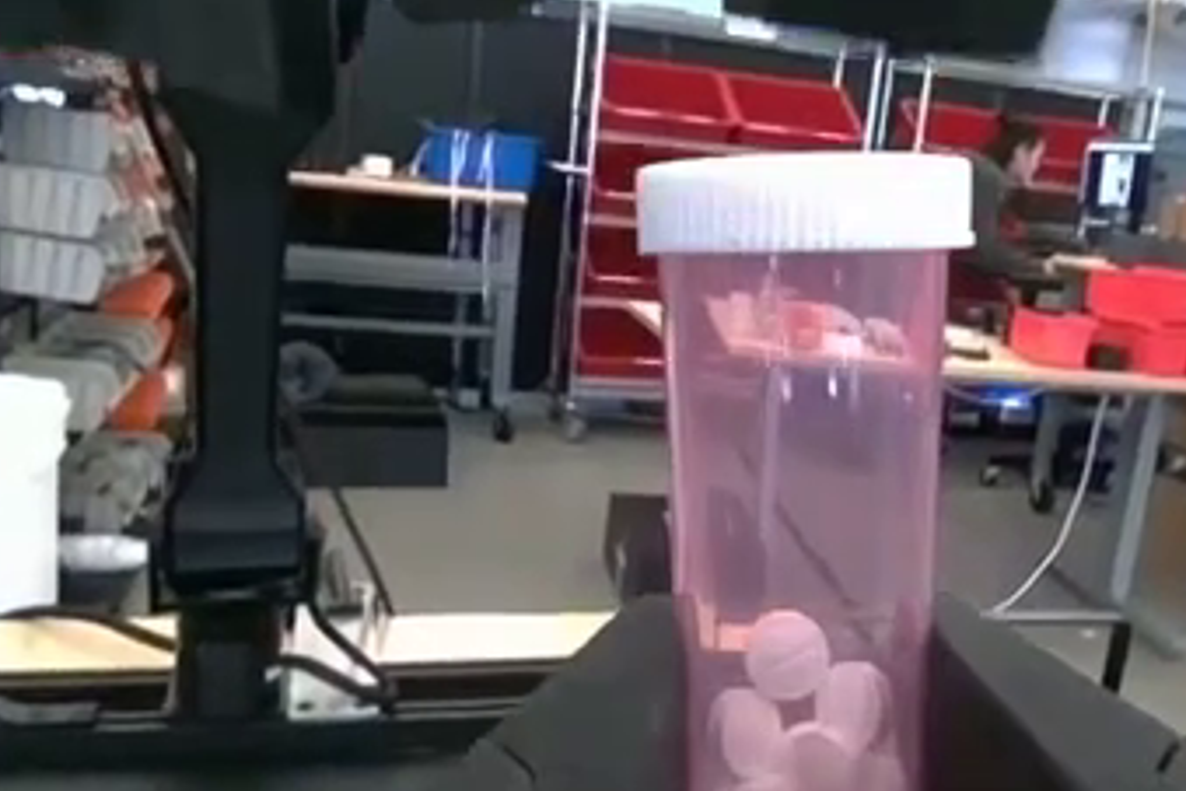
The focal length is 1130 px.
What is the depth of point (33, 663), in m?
0.663
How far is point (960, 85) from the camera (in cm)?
511.8
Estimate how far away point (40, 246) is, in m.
2.378
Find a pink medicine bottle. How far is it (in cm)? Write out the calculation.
Pixel: (802, 547)
Edge pixels: (673, 544), (935, 544)
Size in the image = 935 − 673 = 262 px
True size ≈ 2.2 cm
Distance = focal length × true size ÷ size in the image = 1130 × 2.2 ÷ 262 = 9.5 cm
